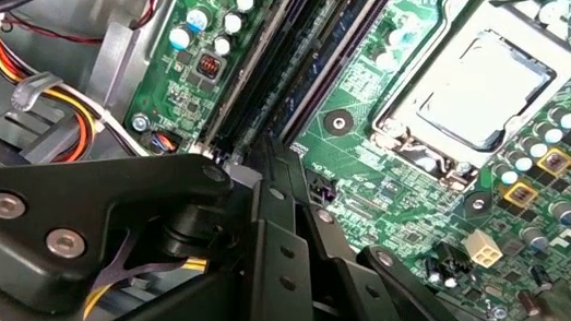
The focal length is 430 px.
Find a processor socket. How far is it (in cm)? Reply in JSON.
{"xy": [489, 67], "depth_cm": 15.8}
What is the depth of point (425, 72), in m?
0.163
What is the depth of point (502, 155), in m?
0.179
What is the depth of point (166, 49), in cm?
17.2
